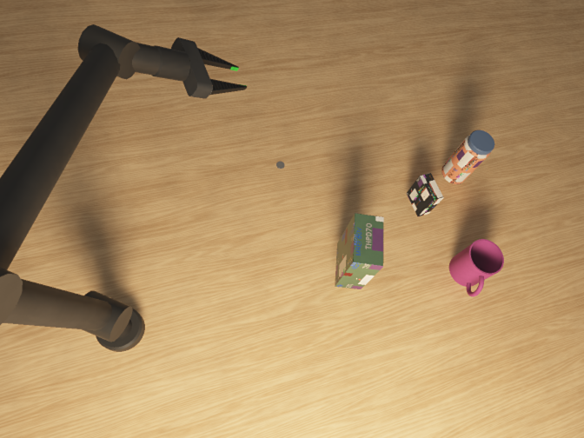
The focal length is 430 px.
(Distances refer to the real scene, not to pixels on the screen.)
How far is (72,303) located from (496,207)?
0.932 meters

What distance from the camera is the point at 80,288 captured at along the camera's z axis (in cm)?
86.3

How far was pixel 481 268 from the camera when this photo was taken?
95.7 cm

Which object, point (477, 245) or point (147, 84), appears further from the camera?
point (147, 84)

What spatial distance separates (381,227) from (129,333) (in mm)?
498

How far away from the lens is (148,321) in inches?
33.48

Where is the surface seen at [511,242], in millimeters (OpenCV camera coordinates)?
(535, 56, 1007)

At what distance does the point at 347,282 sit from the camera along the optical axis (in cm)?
87.7

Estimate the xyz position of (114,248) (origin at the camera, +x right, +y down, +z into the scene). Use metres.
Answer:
(-0.354, 0.059, 0.902)

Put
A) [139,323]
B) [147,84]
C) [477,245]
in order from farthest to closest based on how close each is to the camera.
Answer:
[147,84] > [477,245] > [139,323]

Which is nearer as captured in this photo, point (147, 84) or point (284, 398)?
point (284, 398)

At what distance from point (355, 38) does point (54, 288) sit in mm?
1018

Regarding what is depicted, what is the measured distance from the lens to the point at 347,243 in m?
0.842

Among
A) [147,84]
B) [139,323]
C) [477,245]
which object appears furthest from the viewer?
[147,84]

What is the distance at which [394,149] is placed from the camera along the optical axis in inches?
42.47

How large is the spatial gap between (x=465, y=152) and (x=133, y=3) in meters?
0.934

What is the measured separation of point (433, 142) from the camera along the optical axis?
1.100 metres

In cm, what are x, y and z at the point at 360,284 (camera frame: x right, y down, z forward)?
(14.4, 13.6, 88.5)

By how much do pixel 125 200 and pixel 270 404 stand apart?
51.4cm

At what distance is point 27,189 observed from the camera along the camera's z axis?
18.14 inches

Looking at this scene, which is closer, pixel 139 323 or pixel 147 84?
pixel 139 323

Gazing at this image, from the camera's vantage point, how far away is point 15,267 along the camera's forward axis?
86.7 centimetres

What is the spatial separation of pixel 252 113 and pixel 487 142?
560 mm
